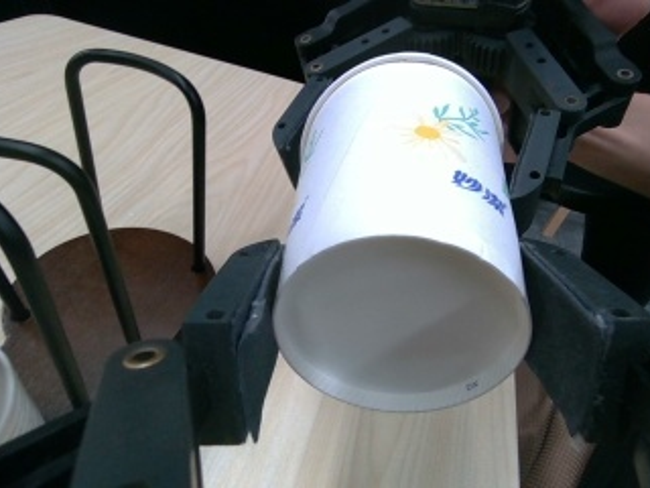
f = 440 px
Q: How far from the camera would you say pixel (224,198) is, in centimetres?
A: 34.8
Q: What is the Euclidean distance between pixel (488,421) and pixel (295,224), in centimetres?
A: 20.2
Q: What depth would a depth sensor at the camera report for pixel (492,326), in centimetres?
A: 7.8
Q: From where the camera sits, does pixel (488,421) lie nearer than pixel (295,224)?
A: Nope
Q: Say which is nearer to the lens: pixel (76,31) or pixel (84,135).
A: pixel (84,135)
